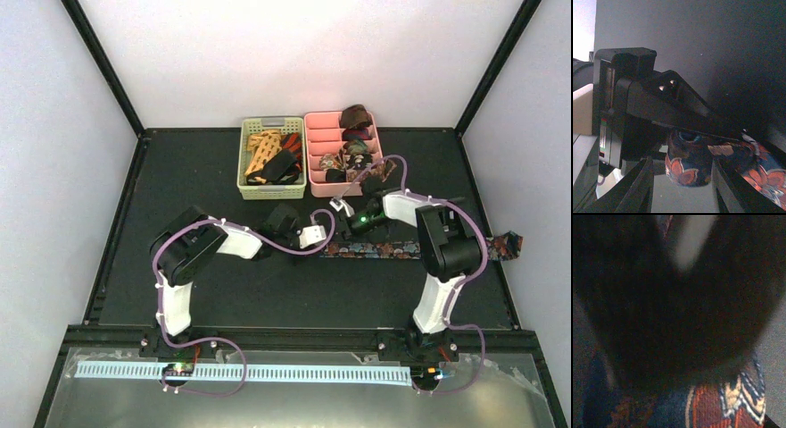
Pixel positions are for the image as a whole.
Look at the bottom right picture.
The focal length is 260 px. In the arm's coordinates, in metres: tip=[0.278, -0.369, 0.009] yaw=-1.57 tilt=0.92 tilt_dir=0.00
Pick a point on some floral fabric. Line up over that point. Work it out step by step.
Floral fabric: pixel (729, 413)
Spot straight below the gripper: (679, 388)
Error right in the image ≈ 0.011 m
Error up in the image ≈ -0.011 m
Image right, in the arm's axes = (cos(yaw), sin(yaw)) = (cos(-1.57), sin(-1.57)) = (0.001, -1.000)
Image up, in the arm's axes = (-sin(yaw), cos(yaw)) = (1.000, 0.001)
Move = error right * image right + error up * image up = 0.011 * (0.001, -1.000) + (-0.011) * (1.000, 0.001) = (-0.011, -0.011) m
New position = tip + move = (0.278, -0.369) + (-0.011, -0.011) = (0.267, -0.380) m
Distance to move = sqrt((-0.011)^2 + (-0.011)^2) = 0.016 m
Lined up before the move (within 0.02 m)? 0.016 < 0.02, so yes
